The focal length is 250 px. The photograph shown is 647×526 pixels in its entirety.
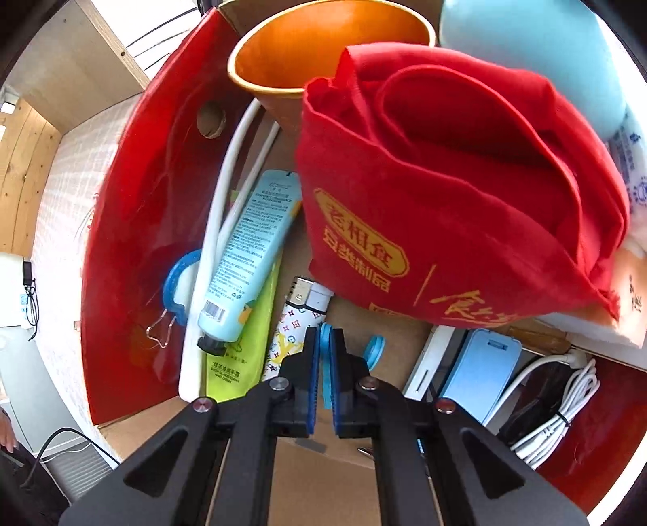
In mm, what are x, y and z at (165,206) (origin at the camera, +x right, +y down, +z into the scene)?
(-79, -31, 102)

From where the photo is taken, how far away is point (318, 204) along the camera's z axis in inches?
2.63

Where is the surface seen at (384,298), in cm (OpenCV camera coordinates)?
(1.9, 0.9, 7.8)

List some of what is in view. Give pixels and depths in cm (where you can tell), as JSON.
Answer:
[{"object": "lighter", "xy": [291, 324], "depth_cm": 12.6}, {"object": "orange cup", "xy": [324, 53]}, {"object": "red box", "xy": [134, 227], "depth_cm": 8.7}, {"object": "teal bottle", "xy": [546, 53]}, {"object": "red bag", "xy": [445, 194], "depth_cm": 3.9}, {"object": "blue plastic clip", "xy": [326, 340]}]

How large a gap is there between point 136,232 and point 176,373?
0.331ft

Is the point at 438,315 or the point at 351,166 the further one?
the point at 438,315

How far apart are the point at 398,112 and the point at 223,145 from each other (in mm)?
124

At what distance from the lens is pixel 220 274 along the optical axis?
0.121 metres

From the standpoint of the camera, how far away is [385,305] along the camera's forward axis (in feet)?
0.266

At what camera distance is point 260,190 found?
13.6 cm

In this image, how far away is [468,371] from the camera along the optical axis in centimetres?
10.3

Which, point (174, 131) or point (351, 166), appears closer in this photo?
point (351, 166)

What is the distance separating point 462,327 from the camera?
0.244 ft

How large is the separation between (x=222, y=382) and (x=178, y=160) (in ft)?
0.401

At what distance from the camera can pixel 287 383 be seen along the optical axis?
0.077m

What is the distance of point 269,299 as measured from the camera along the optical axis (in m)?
0.127

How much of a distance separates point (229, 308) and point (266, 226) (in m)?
0.046

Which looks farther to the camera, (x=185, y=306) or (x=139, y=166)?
(x=185, y=306)
